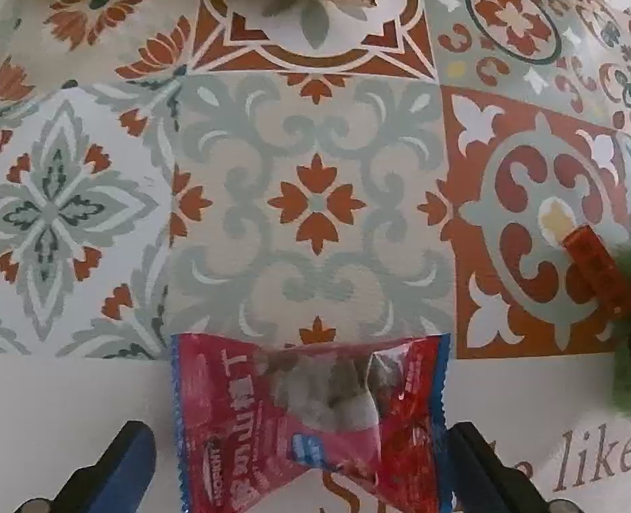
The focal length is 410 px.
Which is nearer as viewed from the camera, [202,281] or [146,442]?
[146,442]

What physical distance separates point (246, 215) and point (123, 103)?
0.212 ft

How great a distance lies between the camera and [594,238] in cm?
12.8

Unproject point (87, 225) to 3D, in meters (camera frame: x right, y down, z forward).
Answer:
(-0.076, -0.013, 0.125)

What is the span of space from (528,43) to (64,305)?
0.217m

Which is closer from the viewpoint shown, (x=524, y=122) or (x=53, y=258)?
(x=53, y=258)

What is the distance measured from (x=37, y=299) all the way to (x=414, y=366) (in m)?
0.126

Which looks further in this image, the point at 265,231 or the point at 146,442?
the point at 265,231

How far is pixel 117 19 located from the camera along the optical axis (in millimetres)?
138

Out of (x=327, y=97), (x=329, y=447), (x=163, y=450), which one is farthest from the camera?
(x=327, y=97)

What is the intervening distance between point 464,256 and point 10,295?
0.526 ft

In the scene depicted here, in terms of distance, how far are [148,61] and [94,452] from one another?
14.3 centimetres

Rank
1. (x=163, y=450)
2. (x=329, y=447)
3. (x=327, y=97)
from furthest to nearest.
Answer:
(x=327, y=97) → (x=163, y=450) → (x=329, y=447)

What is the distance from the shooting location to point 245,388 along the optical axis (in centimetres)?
10.2

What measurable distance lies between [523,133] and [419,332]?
91mm

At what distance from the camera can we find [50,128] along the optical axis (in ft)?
0.422

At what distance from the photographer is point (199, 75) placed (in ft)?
0.447

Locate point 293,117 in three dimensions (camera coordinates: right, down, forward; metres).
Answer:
(-0.007, -0.048, 0.136)

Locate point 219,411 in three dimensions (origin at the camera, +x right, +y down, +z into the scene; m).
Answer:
(-0.025, 0.040, 0.100)

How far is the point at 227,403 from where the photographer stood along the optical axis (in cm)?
10.0

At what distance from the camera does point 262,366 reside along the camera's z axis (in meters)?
0.106

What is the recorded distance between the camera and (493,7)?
155mm

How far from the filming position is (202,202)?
0.129 metres
